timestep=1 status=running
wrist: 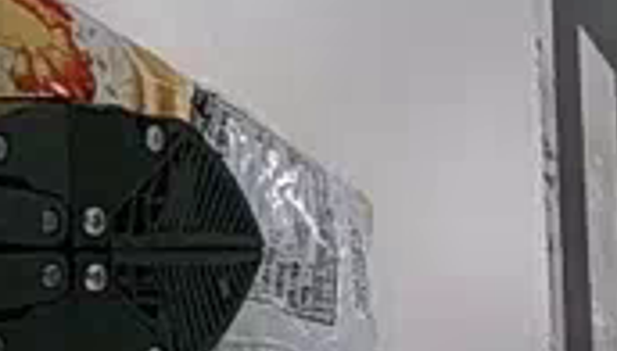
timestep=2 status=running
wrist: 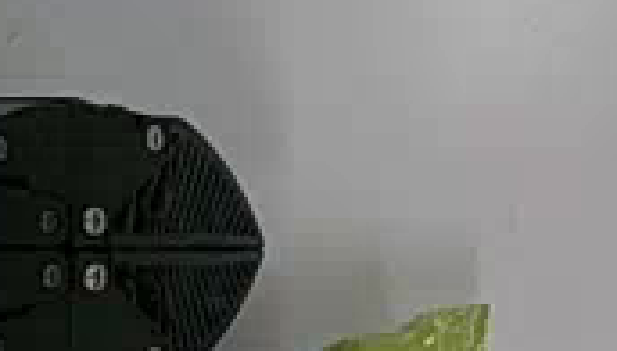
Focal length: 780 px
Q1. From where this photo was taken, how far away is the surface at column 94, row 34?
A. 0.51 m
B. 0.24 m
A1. B

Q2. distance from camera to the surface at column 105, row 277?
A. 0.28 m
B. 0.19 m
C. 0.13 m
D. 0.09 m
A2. B

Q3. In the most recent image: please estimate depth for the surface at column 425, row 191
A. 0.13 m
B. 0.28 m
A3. B

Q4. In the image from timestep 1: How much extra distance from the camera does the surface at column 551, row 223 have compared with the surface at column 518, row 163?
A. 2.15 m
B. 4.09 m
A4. A

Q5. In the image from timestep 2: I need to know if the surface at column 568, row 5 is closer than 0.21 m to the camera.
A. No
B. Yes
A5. A

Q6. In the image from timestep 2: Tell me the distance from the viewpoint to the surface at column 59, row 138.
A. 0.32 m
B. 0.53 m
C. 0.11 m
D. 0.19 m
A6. D

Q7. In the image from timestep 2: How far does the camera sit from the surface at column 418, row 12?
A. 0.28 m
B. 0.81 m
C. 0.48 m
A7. A

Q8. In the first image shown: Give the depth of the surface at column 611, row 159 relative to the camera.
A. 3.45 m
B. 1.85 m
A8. A

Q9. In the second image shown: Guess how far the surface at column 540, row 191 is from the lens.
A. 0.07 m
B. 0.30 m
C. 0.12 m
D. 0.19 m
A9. B

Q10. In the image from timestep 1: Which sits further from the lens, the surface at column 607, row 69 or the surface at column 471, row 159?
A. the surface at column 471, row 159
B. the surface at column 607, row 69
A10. B

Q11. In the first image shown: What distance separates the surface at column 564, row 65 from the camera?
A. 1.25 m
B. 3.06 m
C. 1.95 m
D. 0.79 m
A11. B

